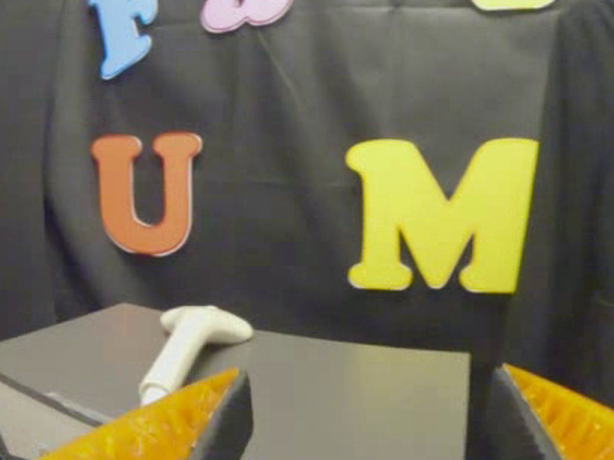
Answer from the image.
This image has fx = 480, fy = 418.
3D dist the grey cabinet at (336, 423) to the surface at (136, 162) (centimetres)	87.5
the grey cabinet at (336, 423) range from camera (centimetres)	39.8
camera-to-surface at (477, 87) distance (centimetres)	79.4
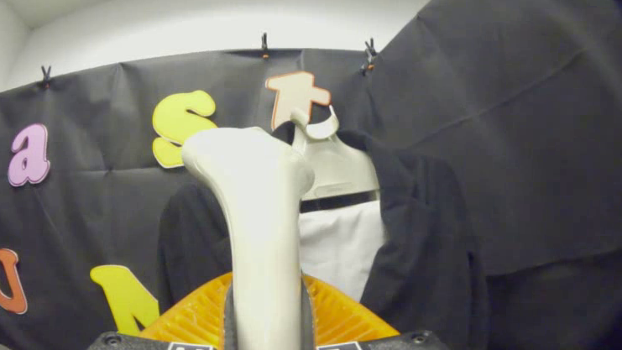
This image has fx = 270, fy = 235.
3D dist the dark jacket at (424, 254) to the cream garment steamer at (260, 237) (centimetres)	21.7
the cream garment steamer at (260, 237) range from camera (centimetres)	11.8
camera-to-dark jacket at (424, 254) distance (centimetres)	26.3
